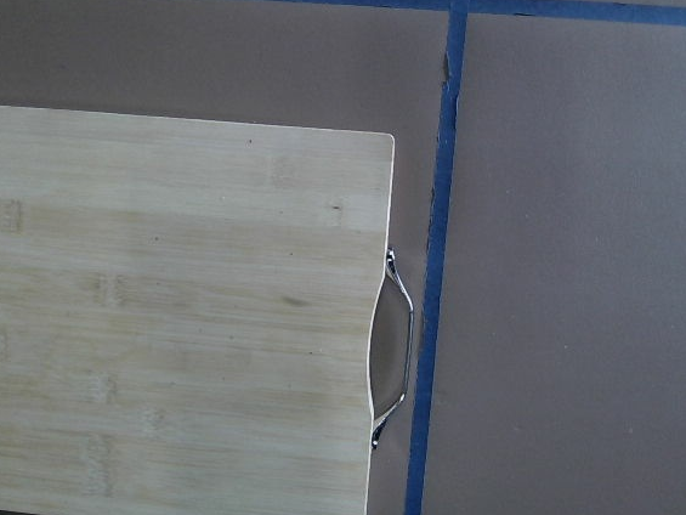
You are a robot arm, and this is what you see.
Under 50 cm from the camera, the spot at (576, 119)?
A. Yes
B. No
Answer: A.
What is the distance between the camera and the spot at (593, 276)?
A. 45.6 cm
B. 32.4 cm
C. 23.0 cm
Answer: B.
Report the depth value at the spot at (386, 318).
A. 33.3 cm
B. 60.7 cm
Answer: A.
